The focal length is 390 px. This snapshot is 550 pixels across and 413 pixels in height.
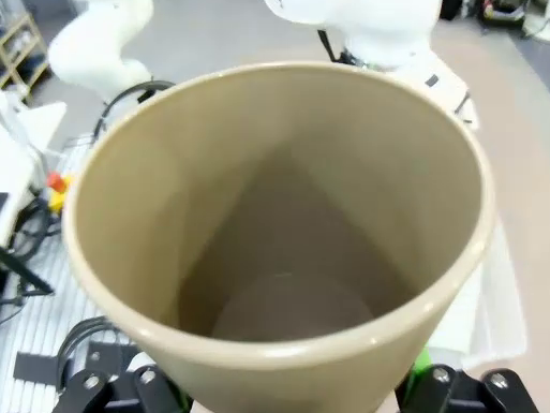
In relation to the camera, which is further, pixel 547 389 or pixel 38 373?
pixel 38 373

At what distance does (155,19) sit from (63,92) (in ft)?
3.35

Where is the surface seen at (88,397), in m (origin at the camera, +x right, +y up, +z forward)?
(-0.048, -0.049, 0.084)

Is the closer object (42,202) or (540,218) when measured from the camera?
(540,218)

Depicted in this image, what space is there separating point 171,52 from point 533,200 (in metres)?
2.65

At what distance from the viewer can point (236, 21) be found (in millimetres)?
2738

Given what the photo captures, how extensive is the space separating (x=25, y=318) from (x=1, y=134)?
63.7 cm

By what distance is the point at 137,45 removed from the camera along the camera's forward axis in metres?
2.81

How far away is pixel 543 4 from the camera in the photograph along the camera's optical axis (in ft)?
7.52

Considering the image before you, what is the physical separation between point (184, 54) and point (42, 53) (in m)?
1.58

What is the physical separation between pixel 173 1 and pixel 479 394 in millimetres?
3845

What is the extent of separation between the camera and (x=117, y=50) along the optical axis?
0.63 meters

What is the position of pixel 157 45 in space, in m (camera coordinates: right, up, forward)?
(-0.915, 1.228, 2.730)

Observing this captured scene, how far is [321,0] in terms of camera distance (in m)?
0.29

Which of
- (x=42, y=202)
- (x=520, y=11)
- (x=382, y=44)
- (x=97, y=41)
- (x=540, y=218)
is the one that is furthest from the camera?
(x=520, y=11)

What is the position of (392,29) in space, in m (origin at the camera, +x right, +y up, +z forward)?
(0.097, 0.147, 0.291)

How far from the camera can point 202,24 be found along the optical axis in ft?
9.19

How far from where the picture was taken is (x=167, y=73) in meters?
2.45

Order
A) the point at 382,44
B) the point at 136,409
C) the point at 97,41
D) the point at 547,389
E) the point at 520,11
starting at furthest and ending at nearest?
the point at 520,11
the point at 97,41
the point at 547,389
the point at 382,44
the point at 136,409

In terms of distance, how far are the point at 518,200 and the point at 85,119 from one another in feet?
8.49

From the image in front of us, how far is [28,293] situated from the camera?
650 millimetres

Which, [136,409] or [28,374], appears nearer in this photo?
[136,409]

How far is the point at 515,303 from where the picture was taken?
0.42 metres
